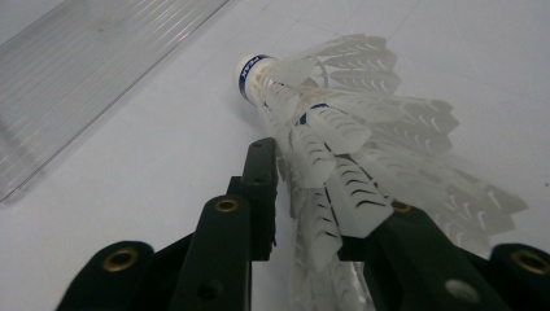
[request] Of the point at (288, 263) and the point at (251, 157), which is a longer way from the camera?
[reply] point at (288, 263)
[request] Estimate the distance between the camera and the point at (201, 228). Give it in centimeters. Just the number.
[reply] 6.3
[request] If you stretched a string from the point at (288, 263) straight to the point at (201, 228), how long would it be in centimeters? Just the number.
[reply] 6.6
[request] Seen from the camera, which is farther off, the point at (38, 93) or the point at (35, 204)?
[reply] point at (38, 93)
